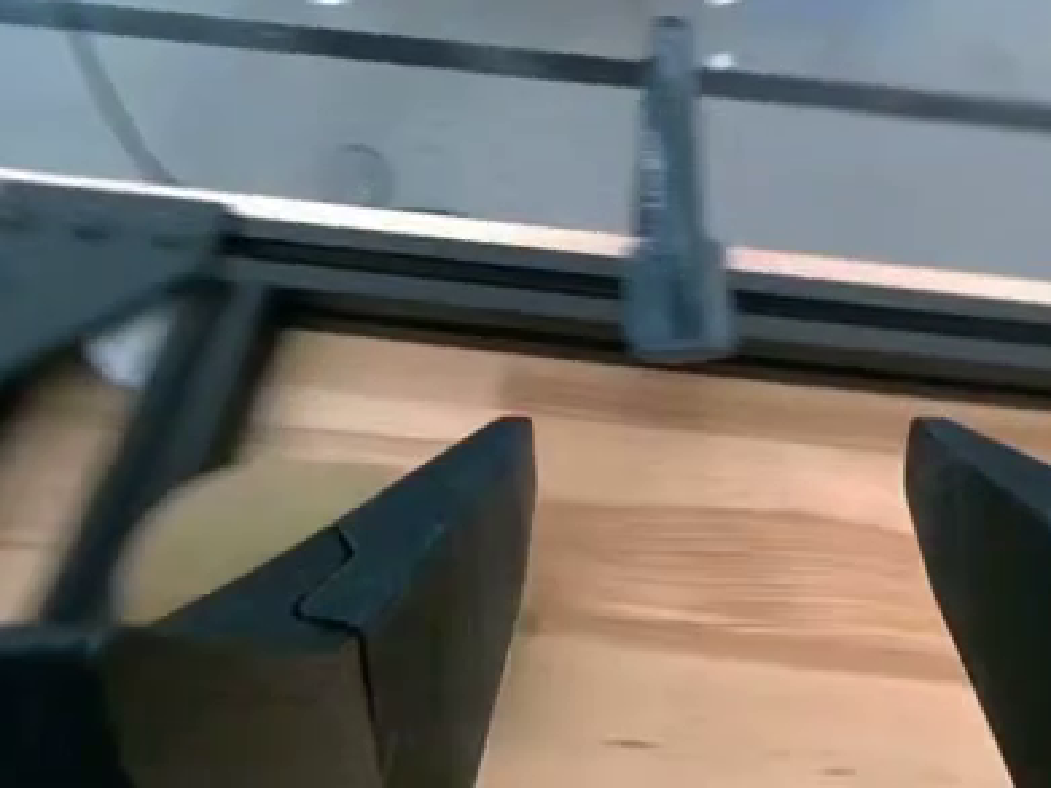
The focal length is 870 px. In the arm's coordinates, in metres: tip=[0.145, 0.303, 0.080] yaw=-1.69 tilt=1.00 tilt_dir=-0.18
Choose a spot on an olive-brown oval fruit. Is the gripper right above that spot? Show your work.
Olive-brown oval fruit: at (213, 525)
Spot straight below the gripper: (659, 663)
Offset right in the picture ≈ -0.081 m
Offset up in the picture ≈ 0.010 m
Picture right, in the arm's axes = (cos(yaw), sin(yaw)) = (cos(-1.69), sin(-1.69)) = (-0.119, -0.993)
Picture up, in the arm's axes = (-sin(yaw), cos(yaw)) = (0.993, -0.119)
Move = offset right × picture right + offset up × picture up = -0.081 × (-0.119, -0.993) + 0.010 × (0.993, -0.119) = (0.020, 0.079) m
Goal = tip + move = (0.145, 0.303) + (0.020, 0.079) = (0.165, 0.382) m
Length of the move = √(0.020² + 0.079²) = 0.081 m
Lined up (within 0.02 m)? 0.081 ≥ 0.02, so no
